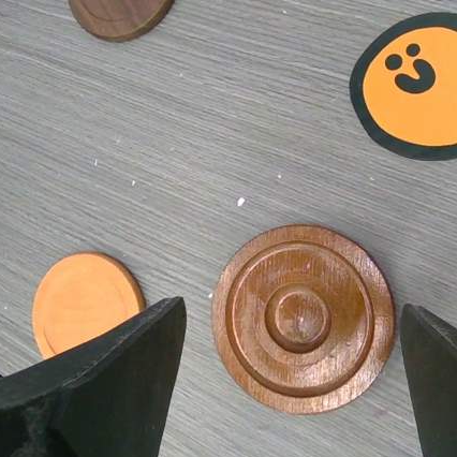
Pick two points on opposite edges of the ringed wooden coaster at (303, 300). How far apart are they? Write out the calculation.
True size: about 10.7 cm
Edge pixels: (303, 225), (303, 413)
Apparent size = 413 - 225 = 188 px
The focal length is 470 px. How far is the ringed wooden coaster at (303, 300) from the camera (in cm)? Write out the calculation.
Distance from the camera = focal length * true size / apparent size = 470 * 10.7 / 188 = 26.8 cm
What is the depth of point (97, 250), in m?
0.32
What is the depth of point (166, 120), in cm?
30.7
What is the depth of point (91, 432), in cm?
8.5
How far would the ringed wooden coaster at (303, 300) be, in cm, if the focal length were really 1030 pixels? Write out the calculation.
Distance from the camera = focal length * true size / apparent size = 1030 * 10.7 / 188 = 58.6 cm
